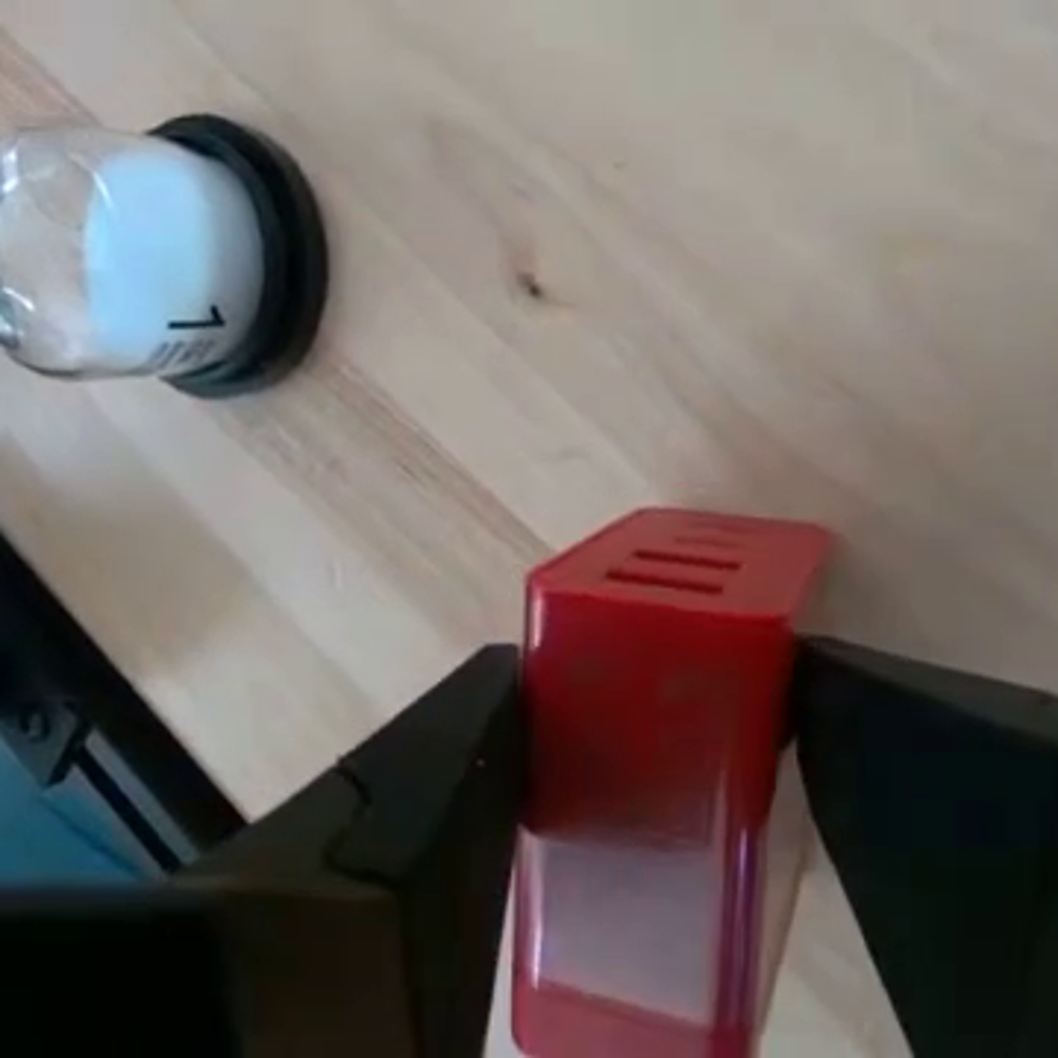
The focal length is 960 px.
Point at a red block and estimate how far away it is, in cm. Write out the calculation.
Location: (653, 747)
Edge pixels: (531, 776), (774, 800)
Apparent size = √((774 − 531)² + (800 − 776)²) = 244 px
Physical size ≈ 2.4 cm
Distance from the camera = focal length × physical size / apparent size = 960 × 2.4 / 244 = 9.4 cm
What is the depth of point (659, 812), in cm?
9.4
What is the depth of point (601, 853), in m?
0.096
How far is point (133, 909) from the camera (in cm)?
3.4
